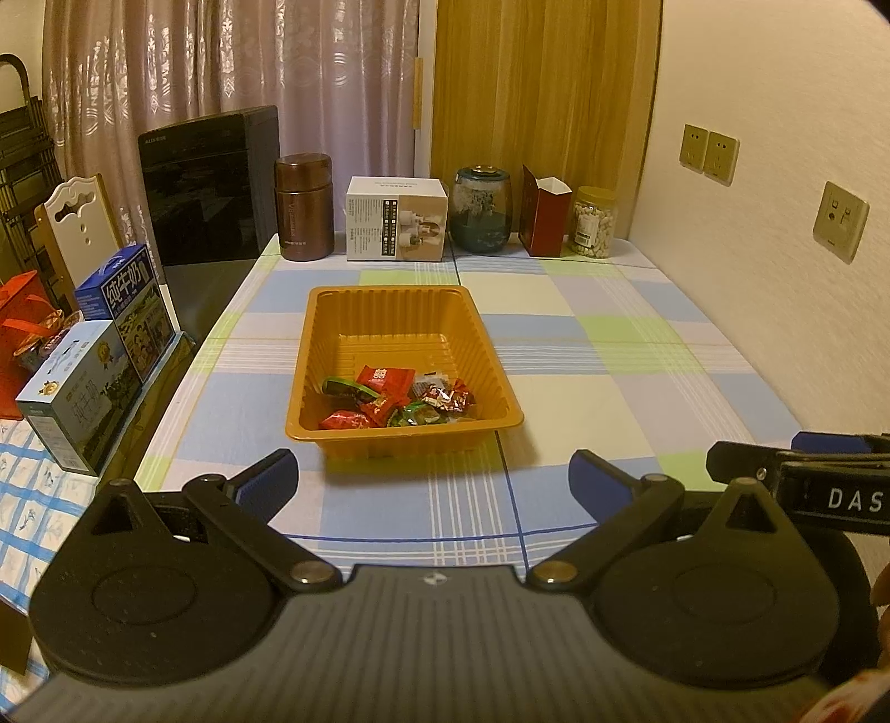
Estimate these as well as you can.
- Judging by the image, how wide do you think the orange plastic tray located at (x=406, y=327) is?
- I'd say 21.5cm.
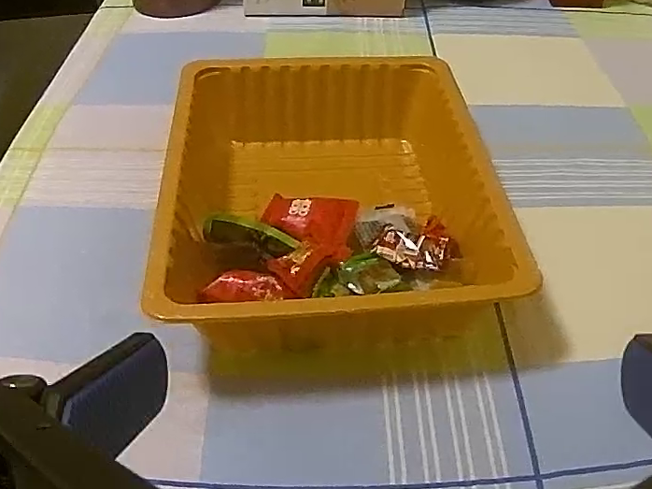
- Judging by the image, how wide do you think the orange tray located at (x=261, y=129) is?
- I'd say 21.6cm.
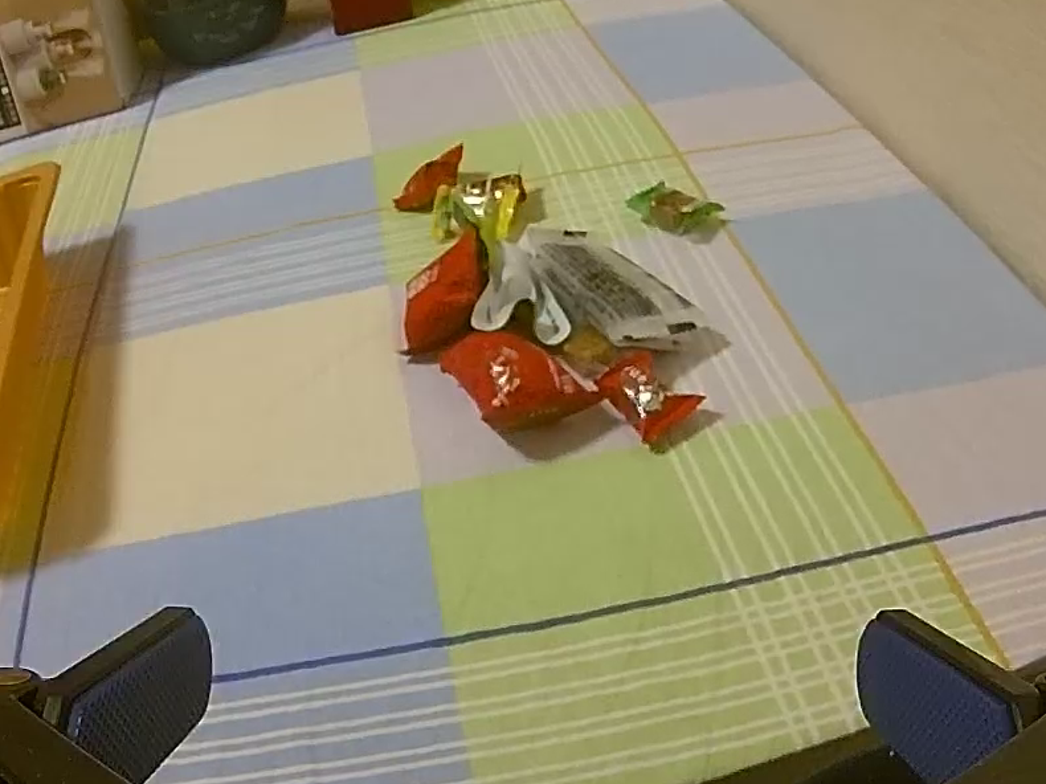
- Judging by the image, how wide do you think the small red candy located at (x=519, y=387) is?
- I'd say 3.7cm.
